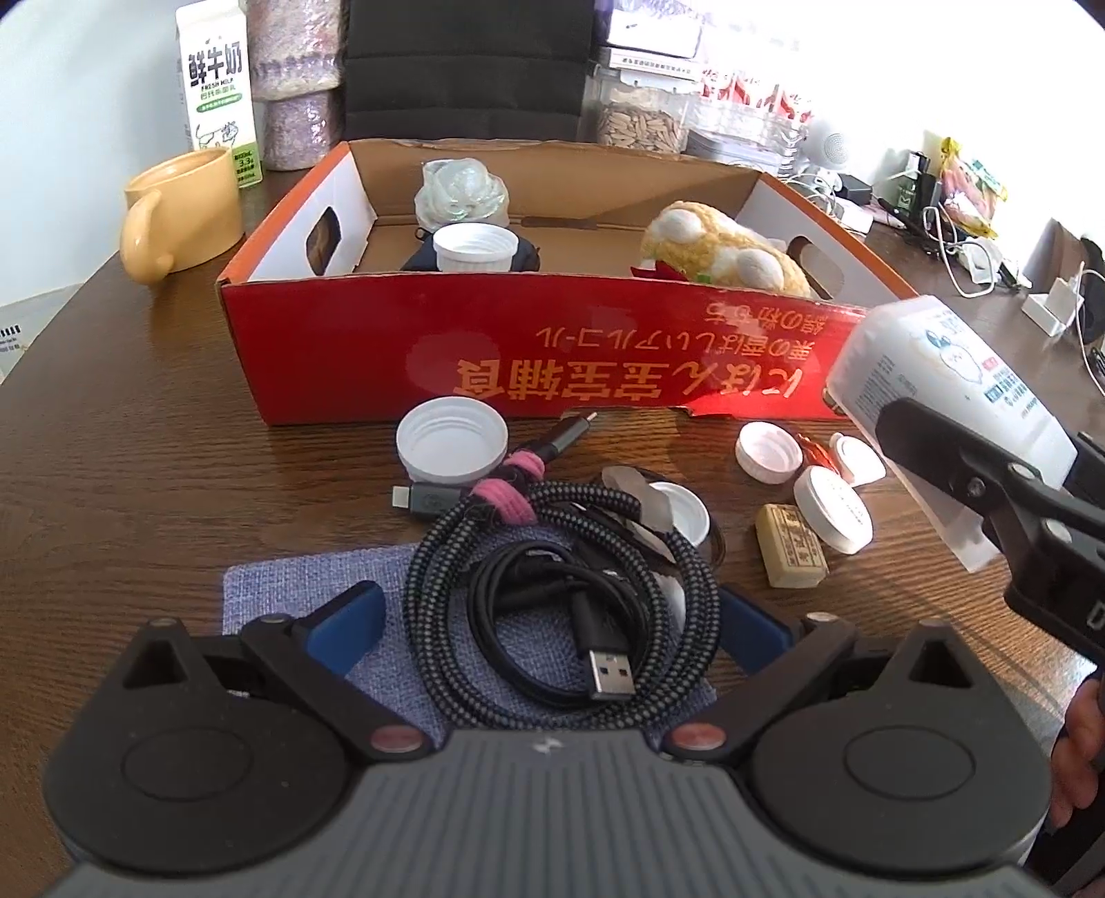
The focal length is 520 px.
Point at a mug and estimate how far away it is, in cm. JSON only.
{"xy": [181, 204], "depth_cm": 26.4}
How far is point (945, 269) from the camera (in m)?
0.523
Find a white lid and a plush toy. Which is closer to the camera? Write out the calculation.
White lid: at (450, 441), depth ≈ 18.7 cm
Plush toy: at (692, 238), depth ≈ 24.2 cm
Compare the depths: 18.7 < 24.2
Answer: white lid
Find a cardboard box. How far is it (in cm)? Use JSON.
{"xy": [339, 335], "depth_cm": 17.1}
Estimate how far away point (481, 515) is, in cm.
15.4
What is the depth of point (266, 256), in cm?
18.0
